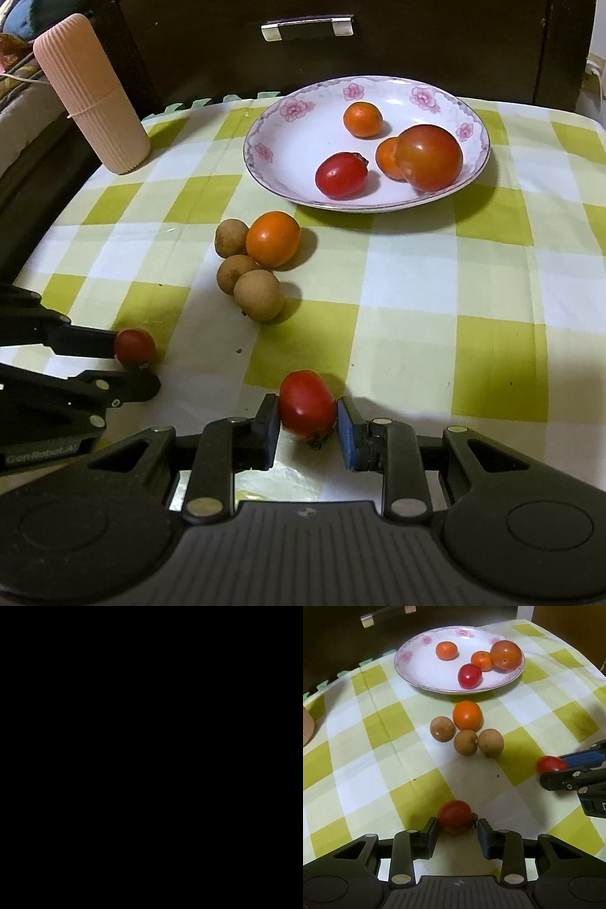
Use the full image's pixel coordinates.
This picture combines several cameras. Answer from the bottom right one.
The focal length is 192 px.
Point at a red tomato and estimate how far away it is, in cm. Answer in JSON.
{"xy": [455, 817], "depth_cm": 14.0}
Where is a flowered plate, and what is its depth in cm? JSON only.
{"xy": [413, 667], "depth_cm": 23.4}
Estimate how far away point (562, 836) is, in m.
0.162
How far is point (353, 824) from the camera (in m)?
0.165
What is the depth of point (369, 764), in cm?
19.1
